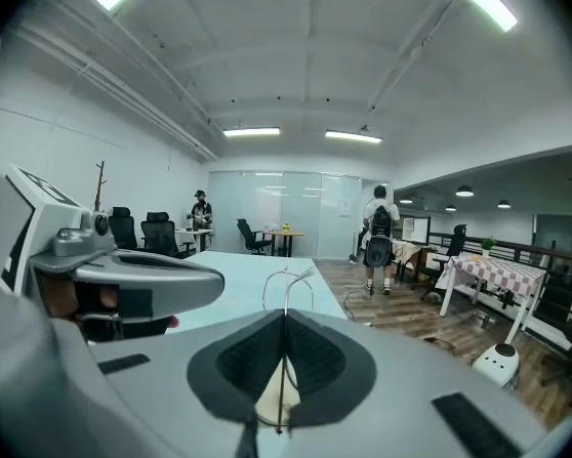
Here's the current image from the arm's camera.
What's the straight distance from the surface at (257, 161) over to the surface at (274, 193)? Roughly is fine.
1.0 meters
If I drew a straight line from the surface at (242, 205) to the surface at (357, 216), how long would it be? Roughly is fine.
3.1 meters
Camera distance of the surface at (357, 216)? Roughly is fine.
3.9 meters
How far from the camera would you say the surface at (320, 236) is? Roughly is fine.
3.9 meters
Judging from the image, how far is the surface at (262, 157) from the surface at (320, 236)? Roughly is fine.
2.6 meters
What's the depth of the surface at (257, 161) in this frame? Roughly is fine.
3.9 meters
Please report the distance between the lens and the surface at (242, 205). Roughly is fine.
4.0 meters
